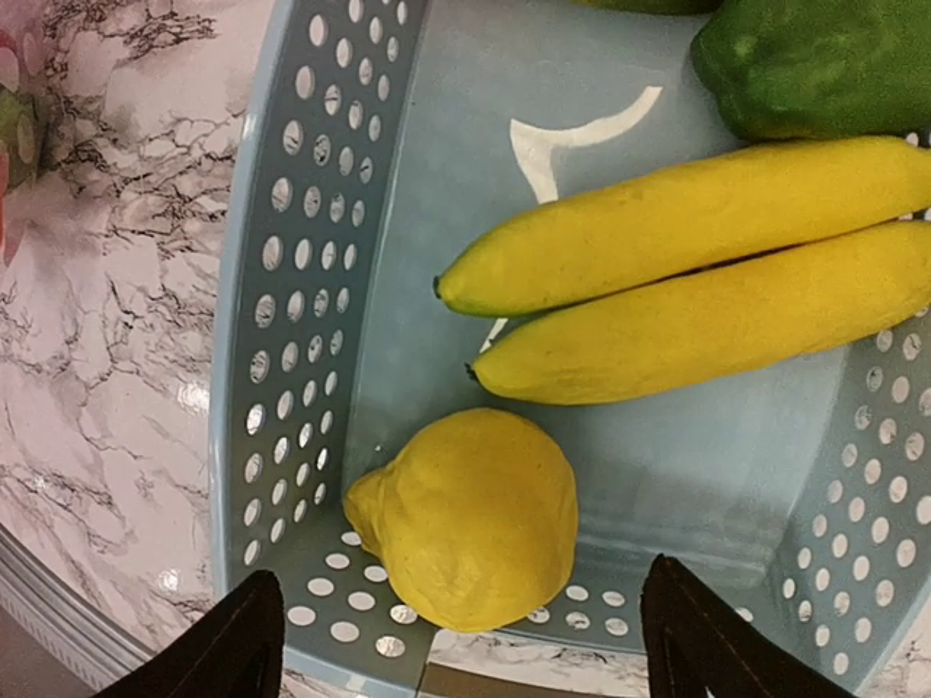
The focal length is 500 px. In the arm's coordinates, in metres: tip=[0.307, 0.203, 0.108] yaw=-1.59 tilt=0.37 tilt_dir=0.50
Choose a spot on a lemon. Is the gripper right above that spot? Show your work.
Lemon: pixel (466, 515)
Going straight down, the gripper lands at: (477, 539)
Error right in the image ≈ -0.003 m
Error up in the image ≈ 0.005 m
Image right, in the arm's axes = (cos(yaw), sin(yaw)) = (cos(-1.59), sin(-1.59)) = (-0.019, -1.000)
Image up, in the arm's axes = (-sin(yaw), cos(yaw)) = (1.000, -0.019)
Move = error right × image right + error up × image up = -0.003 × (-0.019, -1.000) + 0.005 × (1.000, -0.019) = (0.005, 0.003) m
New position = tip + move = (0.307, 0.203) + (0.005, 0.003) = (0.312, 0.206) m
Distance to move = √(0.005² + 0.003²) = 0.006 m
Lined up (within 0.02 m)? 0.006 < 0.02, so yes
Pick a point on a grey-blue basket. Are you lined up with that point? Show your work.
Grey-blue basket: pixel (290, 290)
Going straight down, the gripper lands at: (477, 539)
Error right in the image ≈ -0.052 m
Error up in the image ≈ 0.062 m
Image right, in the arm's axes = (cos(yaw), sin(yaw)) = (cos(-1.59), sin(-1.59)) = (-0.019, -1.000)
Image up, in the arm's axes = (-sin(yaw), cos(yaw)) = (1.000, -0.019)
Move = error right × image right + error up × image up = -0.052 × (-0.019, -1.000) + 0.062 × (1.000, -0.019) = (0.063, 0.051) m
New position = tip + move = (0.307, 0.203) + (0.063, 0.051) = (0.370, 0.254) m
Distance to move = √(0.063² + 0.051²) = 0.081 m
Lined up (within 0.02 m)? 0.081 ≥ 0.02, so no
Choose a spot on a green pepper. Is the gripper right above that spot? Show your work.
Green pepper: pixel (815, 60)
Going straight down, the gripper lands at: (477, 539)
Error right in the image ≈ 0.094 m
Error up in the image ≈ 0.126 m
Image right, in the arm's axes = (cos(yaw), sin(yaw)) = (cos(-1.59), sin(-1.59)) = (-0.019, -1.000)
Image up, in the arm's axes = (-sin(yaw), cos(yaw)) = (1.000, -0.019)
Move = error right × image right + error up × image up = 0.094 × (-0.019, -1.000) + 0.126 × (1.000, -0.019) = (0.124, -0.096) m
New position = tip + move = (0.307, 0.203) + (0.124, -0.096) = (0.431, 0.107) m
Distance to move = √(0.124² + (-0.096)²) = 0.157 m
Lined up (within 0.02 m)? 0.157 ≥ 0.02, so no
